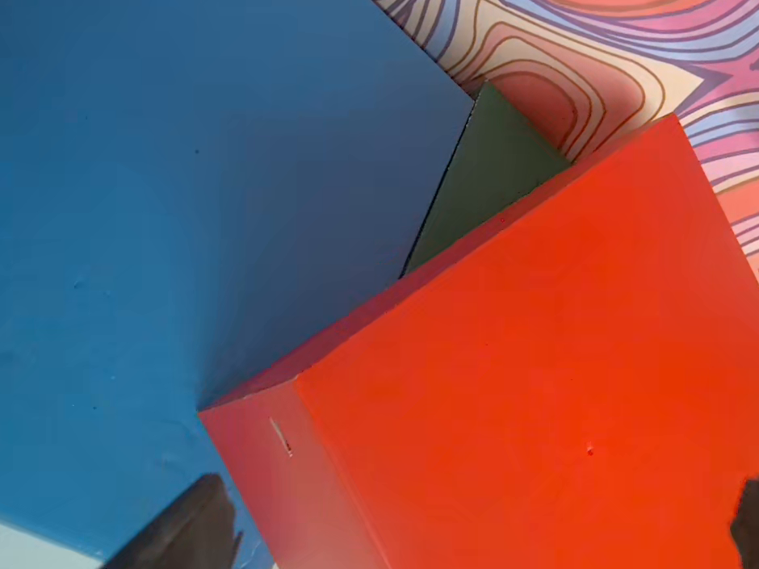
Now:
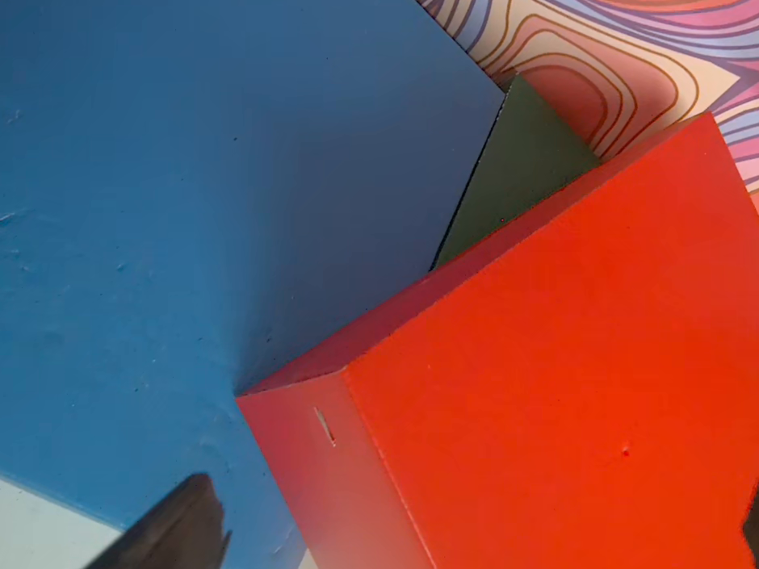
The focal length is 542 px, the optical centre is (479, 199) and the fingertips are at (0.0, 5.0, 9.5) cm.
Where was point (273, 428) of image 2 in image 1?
[235, 442]
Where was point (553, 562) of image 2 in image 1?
[516, 563]
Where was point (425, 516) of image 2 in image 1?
[380, 520]
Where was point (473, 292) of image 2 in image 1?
[437, 294]
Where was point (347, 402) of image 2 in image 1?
[301, 410]
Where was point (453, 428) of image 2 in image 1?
[411, 433]
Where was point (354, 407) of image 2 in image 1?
[307, 415]
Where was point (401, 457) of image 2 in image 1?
[357, 463]
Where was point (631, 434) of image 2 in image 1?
[597, 433]
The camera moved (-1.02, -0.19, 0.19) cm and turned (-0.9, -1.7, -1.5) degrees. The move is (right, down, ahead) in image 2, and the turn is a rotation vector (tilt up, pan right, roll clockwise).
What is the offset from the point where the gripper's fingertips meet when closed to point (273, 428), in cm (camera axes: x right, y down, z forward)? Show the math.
In image 1: (235, 442)
Lens distortion: small
Without the rotation = (235, 442) rotated by (0.9, 1.7, 1.5) degrees = (250, 423)
Parallax in x = 250 - 273 = -23 px
Pixels from centre = 250 - 479 = -229 px
Depth = (focal length · move right - pixels from centre · move ahead) / parallax = (542 · (-1.02) - (-229) · 0.19) / (-23) = (-552.84 - (-43.51)) / (-23) = -509.33 / (-23) = 22.1 cm
Right of the camera ≈ -8.5 cm
Down from the camera ≈ 8.8 cm
From the fingertips = (right, down, depth) - fingertips = (-8.5, 8.8, 22.1) - (0.0, 5.0, 9.5) = (-8.5, 3.8, 12.6) cm
Between the fingers? no
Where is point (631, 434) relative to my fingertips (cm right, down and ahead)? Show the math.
In image 1: (597, 433)
Lens distortion: small
Without the rotation = (597, 433) rotated by (0.9, 1.7, 1.5) degrees = (607, 428)
Parallax in x = 607 - 631 = -24 px
Pixels from centre = 607 - 479 = 128 px
Depth = (focal length · move right - pixels from centre · move ahead) / parallax = (542 · (-1.02) - 128 · 0.19) / (-24) = (-552.84 - 24.32) / (-24) = -577.16 / (-24) = 24.0 cm
Right of the camera ≈ 6.7 cm
Down from the camera ≈ 9.8 cm
From the fingertips = (right, down, depth) - fingertips = (6.7, 9.8, 24.0) - (0.0, 5.0, 9.5) = (6.7, 4.8, 14.5) cm
Between the fingers? no
